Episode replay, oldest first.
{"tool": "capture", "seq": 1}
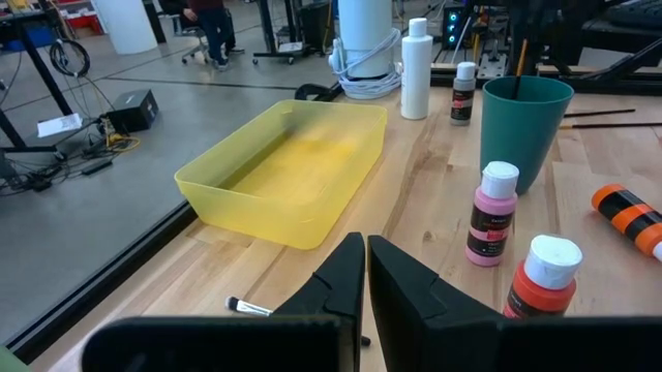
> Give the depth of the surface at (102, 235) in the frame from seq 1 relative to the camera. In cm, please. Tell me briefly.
Depth: 170.8 centimetres.
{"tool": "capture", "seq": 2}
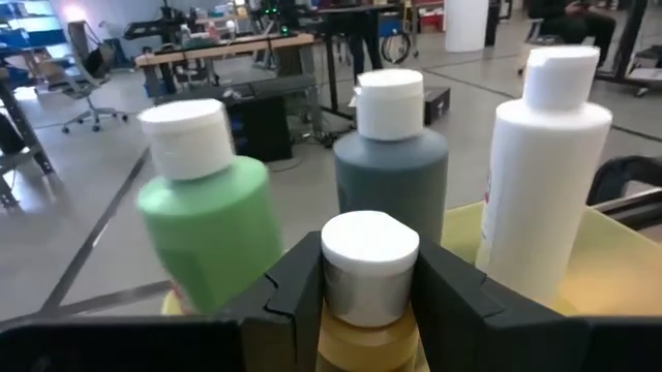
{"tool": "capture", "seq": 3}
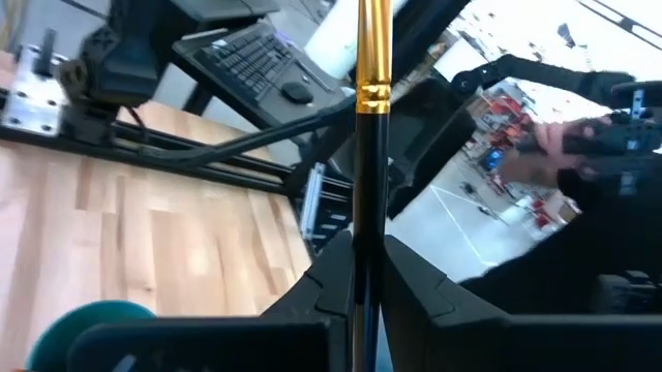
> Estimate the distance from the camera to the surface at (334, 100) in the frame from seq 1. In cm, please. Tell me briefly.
Estimated at 72.6 centimetres.
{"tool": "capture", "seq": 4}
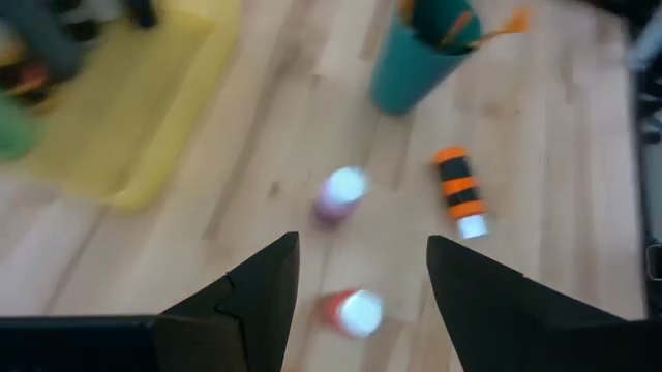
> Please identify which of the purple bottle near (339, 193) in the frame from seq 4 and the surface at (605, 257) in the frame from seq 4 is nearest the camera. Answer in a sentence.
The purple bottle near (339, 193) in the frame from seq 4 is closest.
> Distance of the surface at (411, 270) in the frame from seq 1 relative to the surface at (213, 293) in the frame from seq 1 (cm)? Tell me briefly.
Close to 29.2 centimetres.
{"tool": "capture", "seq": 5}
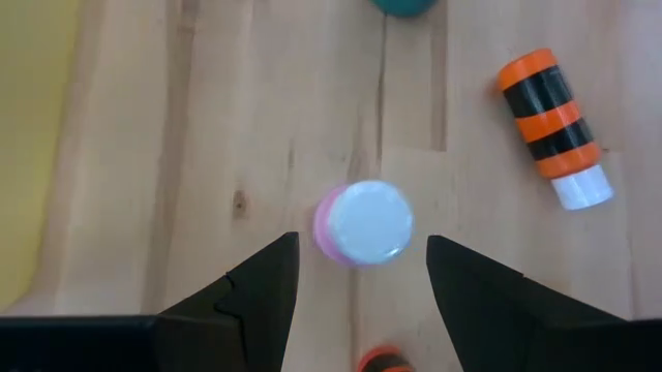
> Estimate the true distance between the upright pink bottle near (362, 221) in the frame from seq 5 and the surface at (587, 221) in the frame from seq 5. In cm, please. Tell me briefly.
About 20.2 centimetres, straight-line.
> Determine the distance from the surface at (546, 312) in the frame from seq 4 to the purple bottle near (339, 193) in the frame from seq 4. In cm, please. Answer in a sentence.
It comes to 19.0 centimetres.
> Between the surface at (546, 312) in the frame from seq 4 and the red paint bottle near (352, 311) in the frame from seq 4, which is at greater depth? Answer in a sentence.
The red paint bottle near (352, 311) in the frame from seq 4, it's more distant.
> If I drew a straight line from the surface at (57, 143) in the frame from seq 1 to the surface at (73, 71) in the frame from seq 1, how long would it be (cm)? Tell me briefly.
Around 113.0 centimetres.
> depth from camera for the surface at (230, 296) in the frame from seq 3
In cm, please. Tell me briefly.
Roughly 46.3 centimetres from the viewpoint.
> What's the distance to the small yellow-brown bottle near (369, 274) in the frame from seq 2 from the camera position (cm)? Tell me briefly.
Estimated at 8.3 centimetres.
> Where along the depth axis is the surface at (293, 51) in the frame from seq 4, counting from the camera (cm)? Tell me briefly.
39.6 centimetres or so.
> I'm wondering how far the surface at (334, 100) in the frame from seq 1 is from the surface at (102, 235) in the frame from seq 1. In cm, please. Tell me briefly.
160.1 centimetres
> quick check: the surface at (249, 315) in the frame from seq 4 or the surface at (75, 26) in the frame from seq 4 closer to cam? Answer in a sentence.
The surface at (249, 315) in the frame from seq 4 sits closer.
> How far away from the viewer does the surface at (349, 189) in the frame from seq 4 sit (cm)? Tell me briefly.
24.7 centimetres from the camera.
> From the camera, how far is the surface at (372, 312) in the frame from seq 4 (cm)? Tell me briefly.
Looks like 22.3 centimetres.
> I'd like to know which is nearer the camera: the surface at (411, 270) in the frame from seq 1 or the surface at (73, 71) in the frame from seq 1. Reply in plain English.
Looks like the surface at (411, 270) in the frame from seq 1.
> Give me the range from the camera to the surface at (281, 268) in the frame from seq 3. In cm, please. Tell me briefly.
56.3 centimetres, roughly.
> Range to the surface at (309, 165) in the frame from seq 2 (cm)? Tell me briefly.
244.0 centimetres, roughly.
